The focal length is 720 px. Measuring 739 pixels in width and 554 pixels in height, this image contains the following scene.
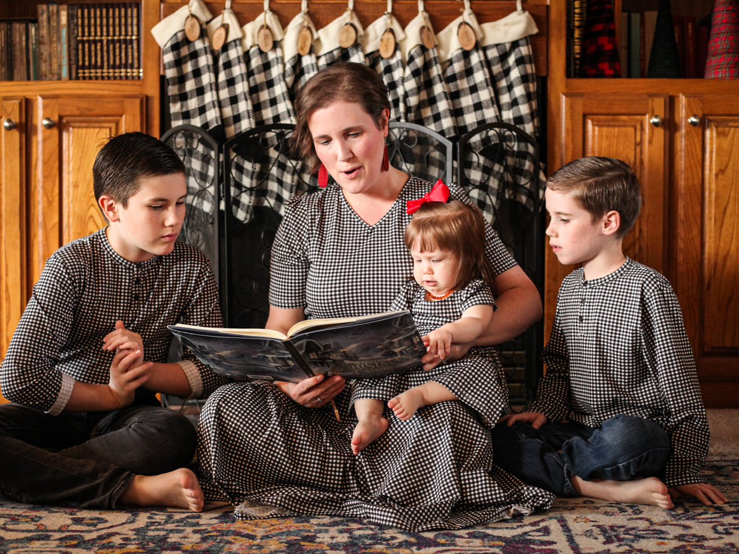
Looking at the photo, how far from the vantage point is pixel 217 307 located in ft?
5.20

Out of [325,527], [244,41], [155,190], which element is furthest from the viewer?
[244,41]

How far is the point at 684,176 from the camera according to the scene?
7.16ft

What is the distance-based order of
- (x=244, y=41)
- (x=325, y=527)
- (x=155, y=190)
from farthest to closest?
(x=244, y=41)
(x=155, y=190)
(x=325, y=527)

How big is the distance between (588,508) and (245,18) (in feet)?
5.30

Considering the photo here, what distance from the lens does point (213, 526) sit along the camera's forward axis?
1182 millimetres

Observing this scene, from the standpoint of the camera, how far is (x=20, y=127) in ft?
6.84

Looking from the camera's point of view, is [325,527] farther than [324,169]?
No

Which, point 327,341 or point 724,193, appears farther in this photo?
point 724,193

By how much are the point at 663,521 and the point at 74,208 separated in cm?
171

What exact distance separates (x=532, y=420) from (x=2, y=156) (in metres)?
1.66

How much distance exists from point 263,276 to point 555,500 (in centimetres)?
121

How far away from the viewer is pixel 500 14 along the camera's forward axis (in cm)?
215

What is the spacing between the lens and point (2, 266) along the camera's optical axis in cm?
210

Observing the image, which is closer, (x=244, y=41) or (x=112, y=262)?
(x=112, y=262)

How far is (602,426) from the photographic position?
54.2 inches

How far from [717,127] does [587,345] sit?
3.50 ft

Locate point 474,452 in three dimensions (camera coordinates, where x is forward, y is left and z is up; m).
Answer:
(1.31, -0.19, -0.32)

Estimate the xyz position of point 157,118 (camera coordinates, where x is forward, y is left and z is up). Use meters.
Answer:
(2.12, 0.63, 0.47)

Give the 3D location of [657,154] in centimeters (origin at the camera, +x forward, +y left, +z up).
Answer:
(216, -85, 36)

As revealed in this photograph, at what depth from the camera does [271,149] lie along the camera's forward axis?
2.14 metres

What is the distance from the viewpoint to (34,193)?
210 centimetres

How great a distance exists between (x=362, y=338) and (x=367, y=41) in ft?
3.96
